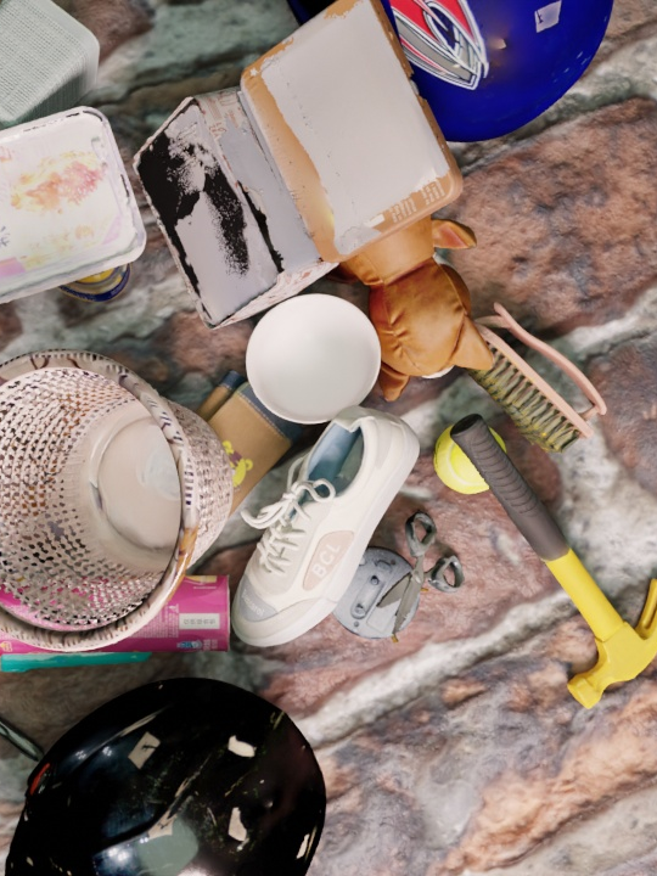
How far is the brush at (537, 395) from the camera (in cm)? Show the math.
Edges: (474, 320), (591, 436)
Real size across the view: about 15.0 cm
Apparent size = sqrt((591 - 474)^2 + (436 - 320)^2) = 165 px
Focal length: about 1120 px
Distance from the camera = focal length * real size / apparent size = 1120 * 15.0 / 165 = 101.8 cm
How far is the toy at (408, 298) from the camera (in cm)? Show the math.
Edges: (424, 217), (472, 370)
Real size across the view: about 14.3 cm
Apparent size = sqrt((472 - 424)^2 + (370 - 217)^2) = 160 px
Distance from the camera = focal length * real size / apparent size = 1120 * 14.3 / 160 = 100.1 cm
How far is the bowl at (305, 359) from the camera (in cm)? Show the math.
Edges: (245, 359), (381, 359)
Real size across the view: about 12.2 cm
Apparent size = 381 - 245 = 136 px
Distance from the camera = focal length * real size / apparent size = 1120 * 12.2 / 136 = 100.5 cm
